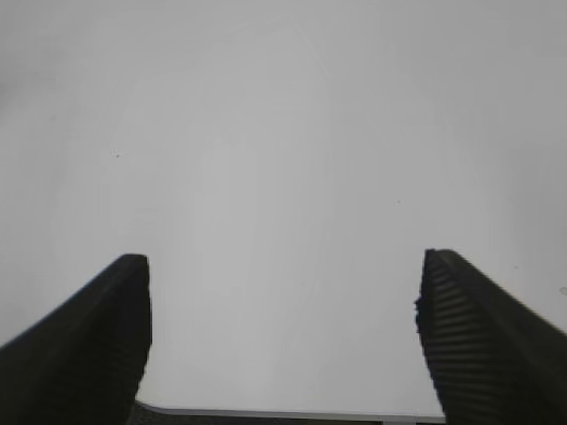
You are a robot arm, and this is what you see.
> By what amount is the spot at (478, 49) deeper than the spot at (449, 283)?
39.8 cm
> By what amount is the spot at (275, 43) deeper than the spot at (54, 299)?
13.9 cm
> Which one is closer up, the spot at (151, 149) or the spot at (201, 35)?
the spot at (151, 149)
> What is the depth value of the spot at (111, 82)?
47.5 cm
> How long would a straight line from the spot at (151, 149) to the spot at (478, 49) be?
32.1 cm
